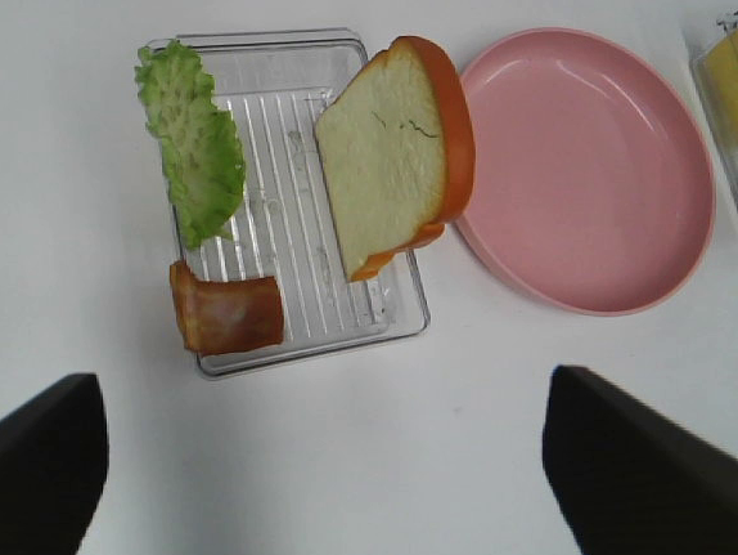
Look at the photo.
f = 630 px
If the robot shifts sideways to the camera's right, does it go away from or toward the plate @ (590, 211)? Toward.
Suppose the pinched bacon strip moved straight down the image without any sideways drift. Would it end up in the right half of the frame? No.
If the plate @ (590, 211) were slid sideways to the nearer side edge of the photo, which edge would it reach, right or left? Right.
